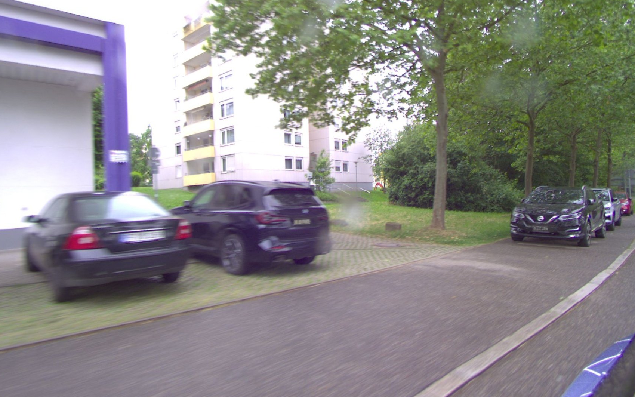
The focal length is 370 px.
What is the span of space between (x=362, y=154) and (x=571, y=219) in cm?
4096

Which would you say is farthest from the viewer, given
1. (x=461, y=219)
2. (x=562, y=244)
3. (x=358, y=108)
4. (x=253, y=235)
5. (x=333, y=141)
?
(x=333, y=141)

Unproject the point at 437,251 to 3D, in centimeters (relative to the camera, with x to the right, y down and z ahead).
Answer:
(285, 119, 904)

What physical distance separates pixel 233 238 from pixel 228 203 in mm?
706

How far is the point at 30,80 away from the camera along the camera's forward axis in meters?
10.1

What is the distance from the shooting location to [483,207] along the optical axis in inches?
945

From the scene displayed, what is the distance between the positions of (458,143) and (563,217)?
48.5 ft

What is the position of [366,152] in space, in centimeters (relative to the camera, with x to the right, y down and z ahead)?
(676, -613, 5127)

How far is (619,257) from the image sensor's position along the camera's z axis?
8.46m

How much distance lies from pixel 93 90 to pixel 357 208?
589 inches

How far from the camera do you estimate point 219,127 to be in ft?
119

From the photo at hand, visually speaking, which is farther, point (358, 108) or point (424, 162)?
point (424, 162)

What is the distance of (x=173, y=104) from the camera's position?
44.2 metres

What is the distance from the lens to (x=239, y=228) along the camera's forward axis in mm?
6430

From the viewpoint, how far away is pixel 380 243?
1064 cm

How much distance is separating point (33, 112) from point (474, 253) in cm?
1233

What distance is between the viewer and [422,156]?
25.2m

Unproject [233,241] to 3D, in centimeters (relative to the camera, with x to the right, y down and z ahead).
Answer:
(-149, 74, 657)

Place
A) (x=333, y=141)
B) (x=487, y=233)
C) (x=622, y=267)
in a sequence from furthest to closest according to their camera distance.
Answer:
(x=333, y=141) → (x=487, y=233) → (x=622, y=267)

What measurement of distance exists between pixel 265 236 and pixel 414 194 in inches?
812

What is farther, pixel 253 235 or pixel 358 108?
pixel 358 108

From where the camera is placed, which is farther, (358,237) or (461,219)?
(461,219)

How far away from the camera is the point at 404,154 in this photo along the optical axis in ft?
85.2
